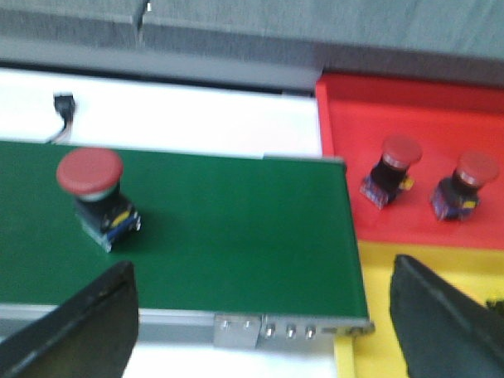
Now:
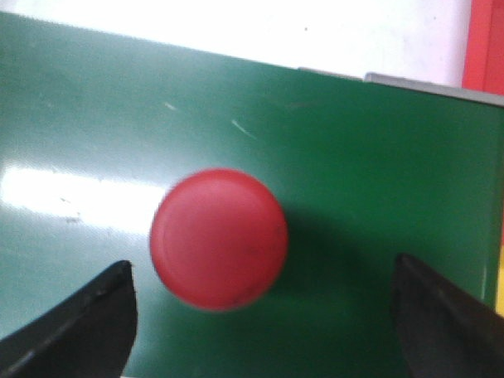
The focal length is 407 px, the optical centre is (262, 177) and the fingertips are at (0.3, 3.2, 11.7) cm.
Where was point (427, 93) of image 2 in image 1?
[295, 161]
